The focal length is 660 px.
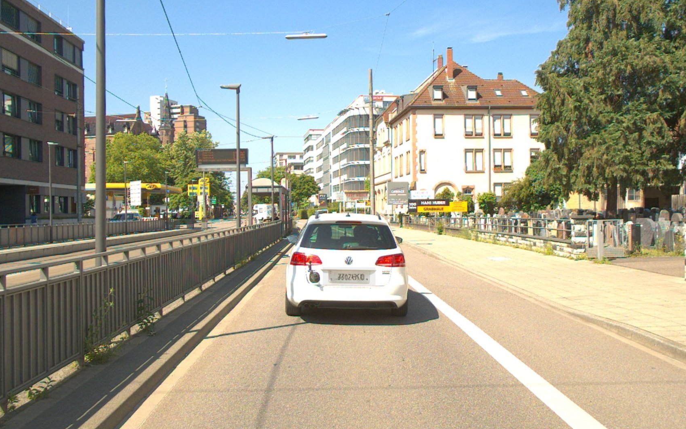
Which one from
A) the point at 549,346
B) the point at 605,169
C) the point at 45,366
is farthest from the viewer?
the point at 605,169

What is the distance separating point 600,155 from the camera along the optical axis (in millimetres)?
25182

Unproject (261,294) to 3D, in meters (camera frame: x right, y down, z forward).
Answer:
(-1.46, 1.37, 11.73)

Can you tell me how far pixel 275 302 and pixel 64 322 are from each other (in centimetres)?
550

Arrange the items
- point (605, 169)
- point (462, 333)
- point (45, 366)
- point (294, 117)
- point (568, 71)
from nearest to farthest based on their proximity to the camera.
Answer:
point (45, 366), point (462, 333), point (605, 169), point (568, 71), point (294, 117)

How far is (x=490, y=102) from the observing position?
6658 cm

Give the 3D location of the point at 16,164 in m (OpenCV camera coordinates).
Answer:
(-24.34, -3.55, 48.79)

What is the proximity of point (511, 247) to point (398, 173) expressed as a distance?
5093cm

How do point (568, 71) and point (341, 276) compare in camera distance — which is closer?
point (341, 276)

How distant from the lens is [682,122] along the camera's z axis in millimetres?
27097

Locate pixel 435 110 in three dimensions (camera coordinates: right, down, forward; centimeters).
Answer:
(935, -1000, 6600)

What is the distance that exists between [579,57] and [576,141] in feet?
13.9

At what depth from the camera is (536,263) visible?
1757 centimetres

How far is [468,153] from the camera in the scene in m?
67.1

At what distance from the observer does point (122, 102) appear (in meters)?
7.45

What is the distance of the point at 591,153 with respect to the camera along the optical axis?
25.4m

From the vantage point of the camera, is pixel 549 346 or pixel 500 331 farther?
pixel 500 331

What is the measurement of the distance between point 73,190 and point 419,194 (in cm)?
3145

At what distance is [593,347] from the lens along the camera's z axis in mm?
7416

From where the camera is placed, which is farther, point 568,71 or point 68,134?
point 68,134

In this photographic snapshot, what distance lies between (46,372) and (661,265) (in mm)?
13692

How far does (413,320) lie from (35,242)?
85.8 feet

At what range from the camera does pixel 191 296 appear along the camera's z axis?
10.7 meters
